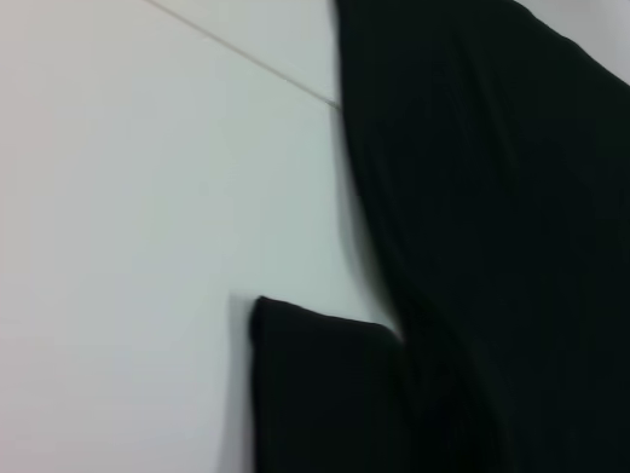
Query: If I'm looking through this camera, how far away is the point at column 570, row 471?
Result: About 330 mm from the camera.
Query: What's the depth to the shirt at column 504, row 267?
Result: Depth: 394 mm.
Query: Does the point at column 256, row 424 lie farther from the camera than the point at column 472, row 407?
Result: no
Query: Along the viewing direction, how far away is the point at column 163, row 71?
Result: It's 324 mm away.
Query: From the camera, how far is the point at column 611, row 246?
Result: Roughly 493 mm from the viewpoint.
Query: How far do you reckon the point at column 611, row 246 is from the shirt at column 504, row 267?
Result: Close to 135 mm.
